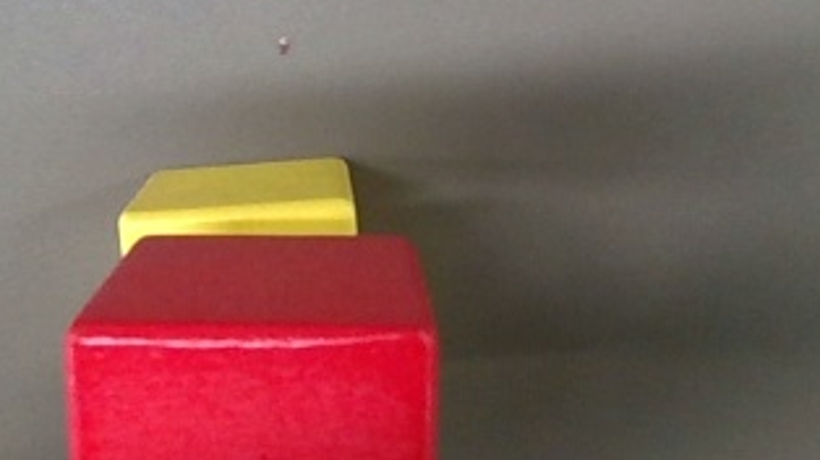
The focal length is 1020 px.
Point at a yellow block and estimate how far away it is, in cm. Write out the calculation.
Position in the image: (238, 199)
Edges: (120, 214), (354, 193)
Size in pixels = √((354 − 120)² + (214 − 193)²) = 235 px
Actual size ≈ 5.1 cm
Distance from the camera = focal length × actual size ÷ size in pixels = 1020 × 5.1 ÷ 235 = 22.1 cm
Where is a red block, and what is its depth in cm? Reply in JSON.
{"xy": [254, 416], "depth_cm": 13.4}
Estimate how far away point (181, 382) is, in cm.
13.3
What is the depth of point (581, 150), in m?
0.263
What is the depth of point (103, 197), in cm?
26.3
